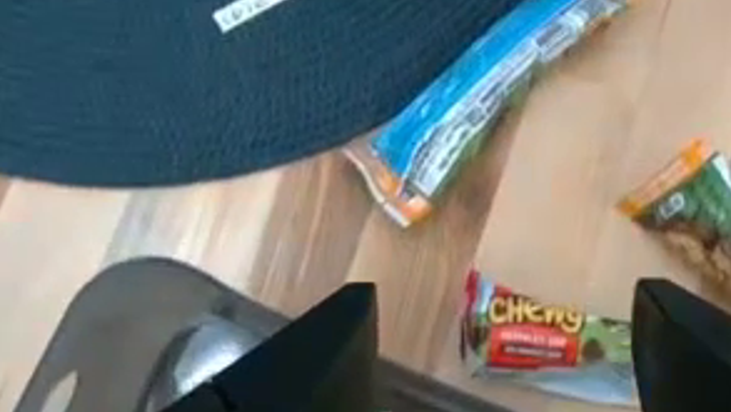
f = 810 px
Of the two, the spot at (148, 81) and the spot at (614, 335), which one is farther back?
spot at (148, 81)
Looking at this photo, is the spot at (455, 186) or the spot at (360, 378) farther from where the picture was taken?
spot at (455, 186)
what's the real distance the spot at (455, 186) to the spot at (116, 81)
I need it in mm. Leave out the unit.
139
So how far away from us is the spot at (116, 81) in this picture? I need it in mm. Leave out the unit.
325
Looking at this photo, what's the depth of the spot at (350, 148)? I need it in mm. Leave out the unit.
318
